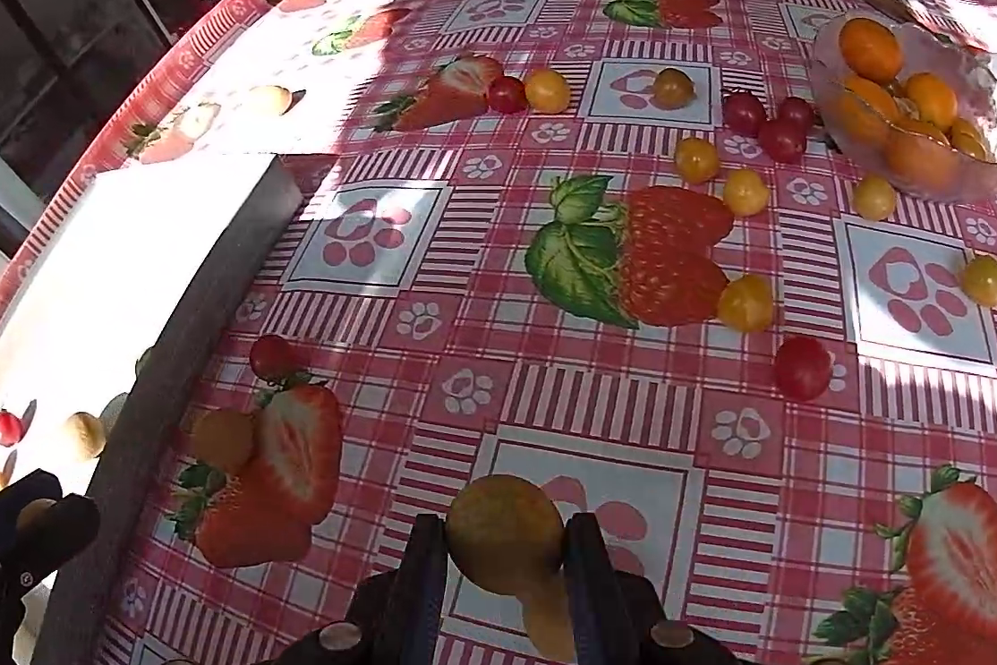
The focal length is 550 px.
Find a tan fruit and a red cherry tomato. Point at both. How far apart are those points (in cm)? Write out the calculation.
Tan fruit: pixel (503, 524), depth ~ 10.9 cm
Red cherry tomato: pixel (507, 91), depth ~ 26.3 cm
Offset in the image plane ~ 18.8 cm
Depth offset = 26.3 - 10.9 = 15.4 cm
Total distance = sqrt(offset in the image plane**2 + depth offset**2) = sqrt(18.8**2 + 15.4**2) = 24.3 cm
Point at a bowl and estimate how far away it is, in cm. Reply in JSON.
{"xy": [925, 168], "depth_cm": 16.6}
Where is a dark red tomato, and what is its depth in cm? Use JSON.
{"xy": [801, 362], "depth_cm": 15.9}
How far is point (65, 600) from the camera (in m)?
0.166
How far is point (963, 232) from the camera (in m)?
0.181
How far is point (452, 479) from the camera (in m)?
0.187
